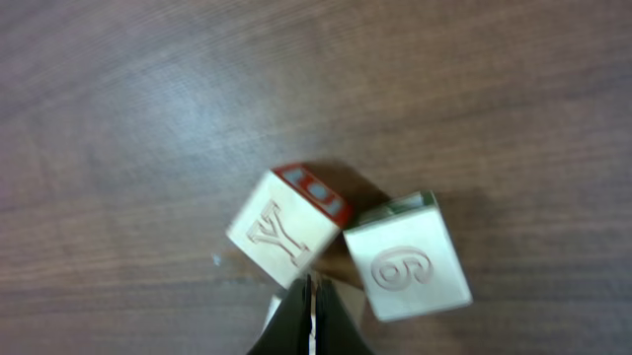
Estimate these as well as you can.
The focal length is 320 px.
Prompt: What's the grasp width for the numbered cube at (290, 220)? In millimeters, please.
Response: 30

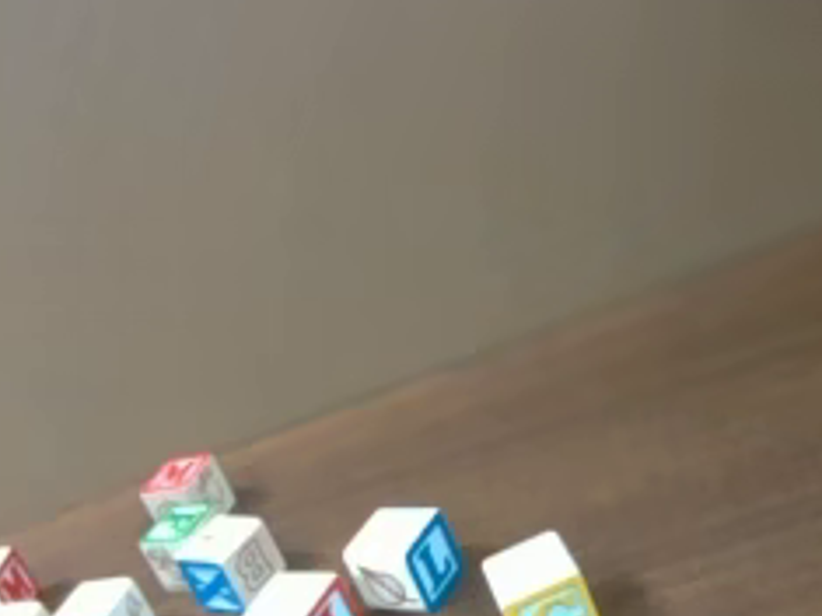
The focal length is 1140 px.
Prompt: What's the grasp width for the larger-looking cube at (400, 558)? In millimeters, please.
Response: 45

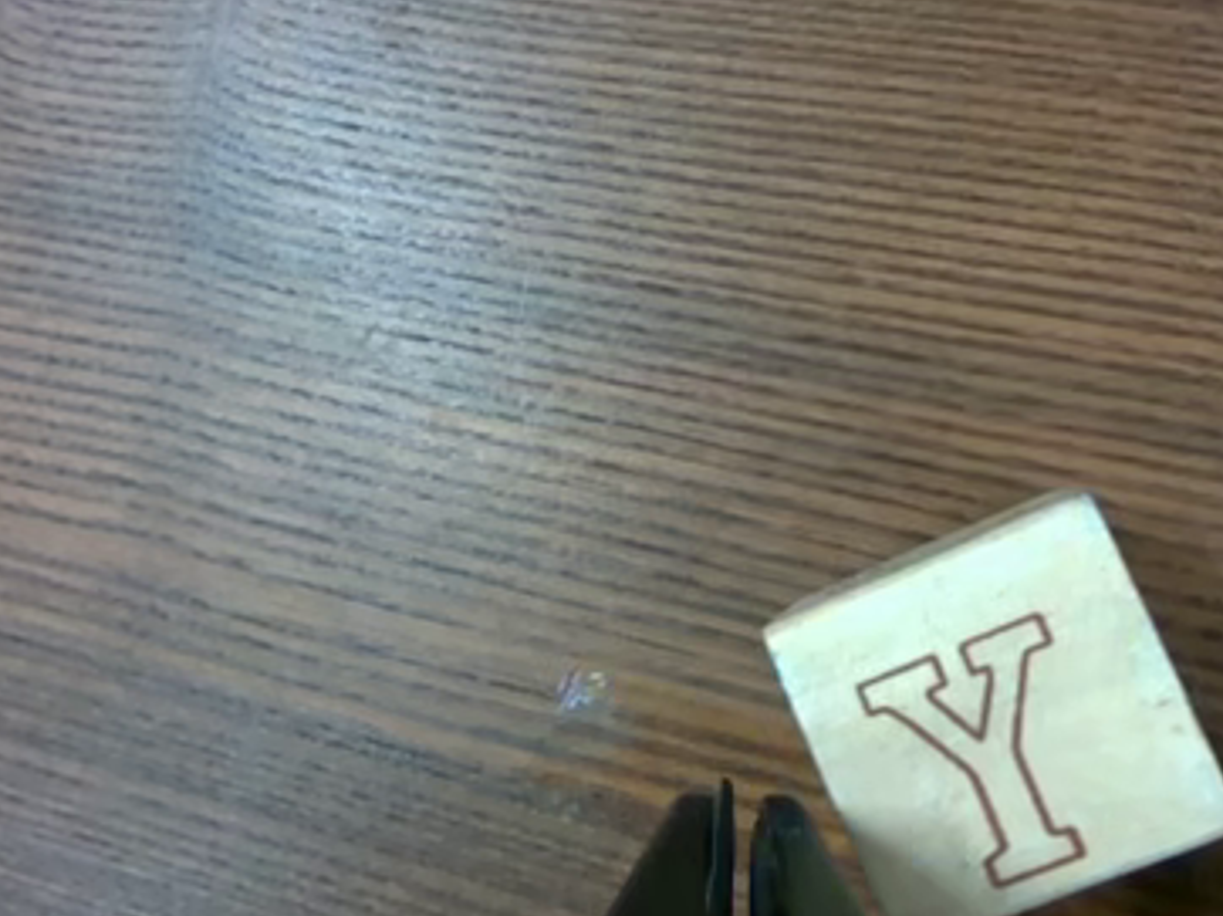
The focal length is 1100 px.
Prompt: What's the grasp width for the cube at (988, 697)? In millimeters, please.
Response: 30

